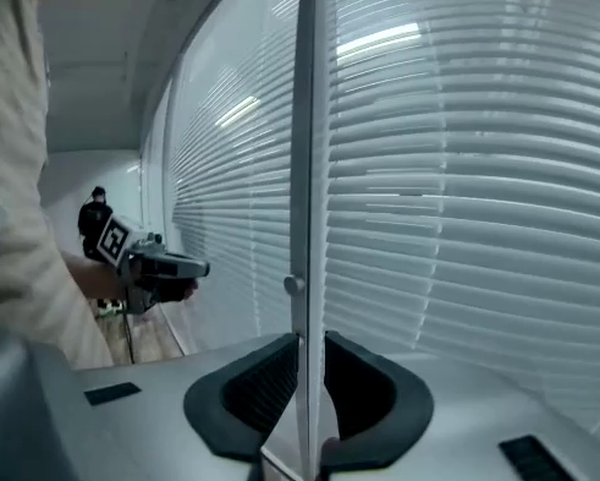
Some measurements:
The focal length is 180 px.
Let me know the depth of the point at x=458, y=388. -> Roughly 15.9 cm
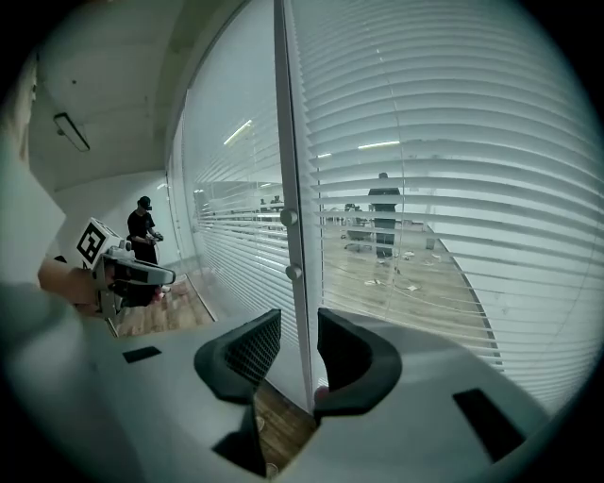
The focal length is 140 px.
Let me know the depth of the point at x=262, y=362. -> Roughly 7.5 cm
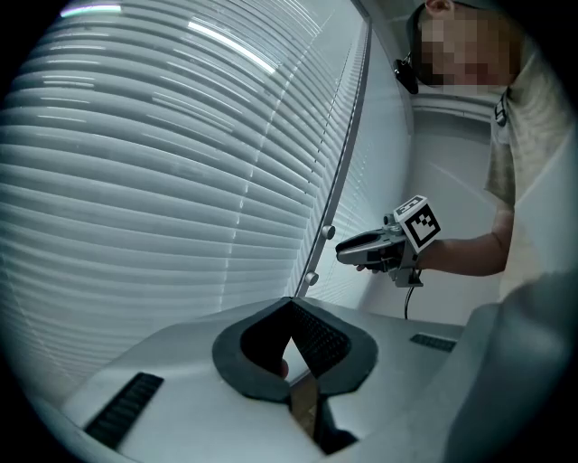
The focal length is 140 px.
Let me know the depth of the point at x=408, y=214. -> Roughly 17.3 cm
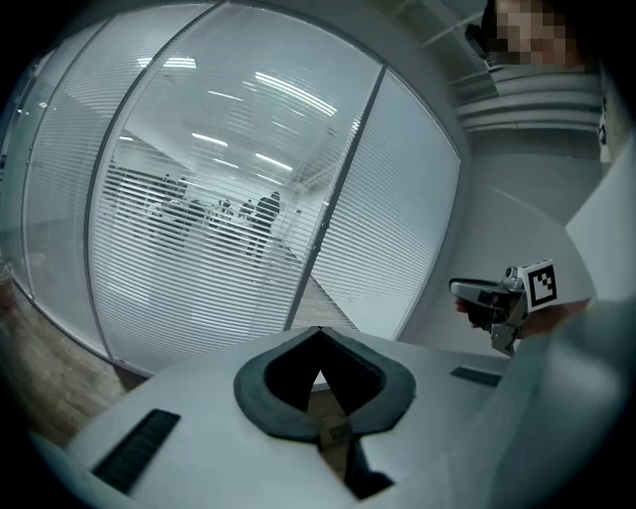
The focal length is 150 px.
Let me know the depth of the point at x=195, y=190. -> Roughly 39.0 cm
